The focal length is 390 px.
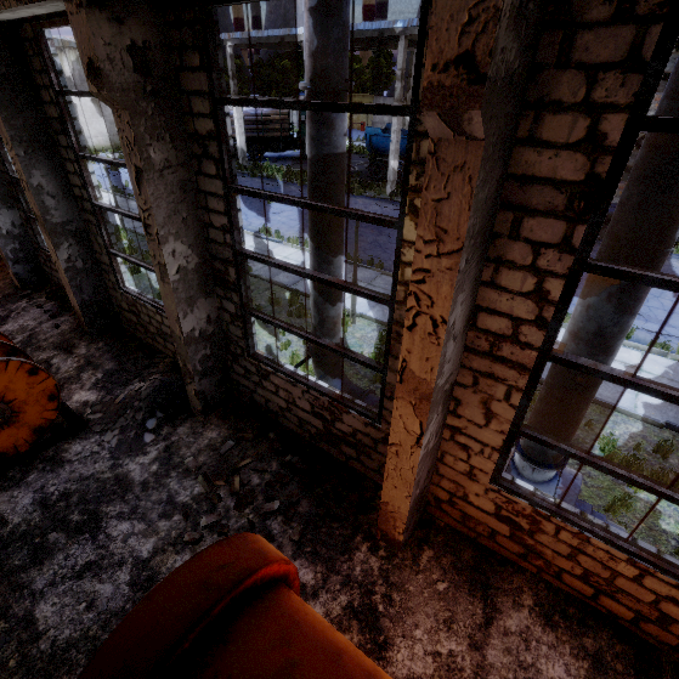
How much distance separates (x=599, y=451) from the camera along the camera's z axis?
7.92 m

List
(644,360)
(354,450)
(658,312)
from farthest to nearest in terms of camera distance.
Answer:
(658,312), (644,360), (354,450)

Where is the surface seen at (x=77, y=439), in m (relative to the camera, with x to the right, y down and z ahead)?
(-5.04, 1.90, 7.26)

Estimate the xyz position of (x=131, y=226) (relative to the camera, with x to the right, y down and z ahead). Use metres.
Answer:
(-10.05, -5.46, 18.31)

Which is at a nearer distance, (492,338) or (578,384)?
(492,338)

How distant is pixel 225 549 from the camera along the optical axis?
3548 mm

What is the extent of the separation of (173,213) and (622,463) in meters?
8.99

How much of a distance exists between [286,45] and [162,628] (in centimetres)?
3606

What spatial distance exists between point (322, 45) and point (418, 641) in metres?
7.39

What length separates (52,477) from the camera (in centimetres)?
653

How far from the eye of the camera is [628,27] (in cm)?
259

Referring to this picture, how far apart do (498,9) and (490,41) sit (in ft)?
0.46

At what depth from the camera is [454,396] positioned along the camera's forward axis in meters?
4.81

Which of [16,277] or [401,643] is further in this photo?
[16,277]

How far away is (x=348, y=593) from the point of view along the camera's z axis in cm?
525

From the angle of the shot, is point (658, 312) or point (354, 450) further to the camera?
point (658, 312)

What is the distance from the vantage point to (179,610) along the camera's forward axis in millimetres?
2975

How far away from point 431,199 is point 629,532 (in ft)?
22.3

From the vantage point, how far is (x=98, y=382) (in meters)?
8.61

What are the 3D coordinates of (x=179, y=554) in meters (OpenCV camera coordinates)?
(-2.35, 3.13, 5.61)

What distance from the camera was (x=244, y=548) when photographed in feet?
12.1

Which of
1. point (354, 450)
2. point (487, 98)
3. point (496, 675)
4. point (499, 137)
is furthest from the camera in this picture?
point (354, 450)

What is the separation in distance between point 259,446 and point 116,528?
2527mm
